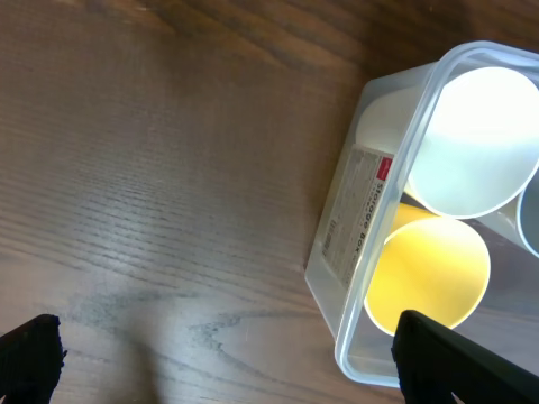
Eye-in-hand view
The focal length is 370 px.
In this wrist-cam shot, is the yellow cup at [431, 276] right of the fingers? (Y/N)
Y

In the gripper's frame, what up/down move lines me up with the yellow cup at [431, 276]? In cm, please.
The gripper should go 7.8 cm down.

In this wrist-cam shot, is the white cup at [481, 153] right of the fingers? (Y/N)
Y

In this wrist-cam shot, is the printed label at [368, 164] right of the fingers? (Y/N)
Y

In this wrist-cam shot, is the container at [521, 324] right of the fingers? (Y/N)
Y

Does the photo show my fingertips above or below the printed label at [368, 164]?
The fingertips appear below the printed label at [368, 164] in the photo.

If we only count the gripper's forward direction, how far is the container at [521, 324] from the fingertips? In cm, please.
That'd be 17.8 cm.

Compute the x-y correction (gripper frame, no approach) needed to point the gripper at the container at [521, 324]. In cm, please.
Shift 27.6 cm right and 17.4 cm down.

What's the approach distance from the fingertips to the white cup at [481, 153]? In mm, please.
About 117 mm.

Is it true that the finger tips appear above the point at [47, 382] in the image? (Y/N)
Y.

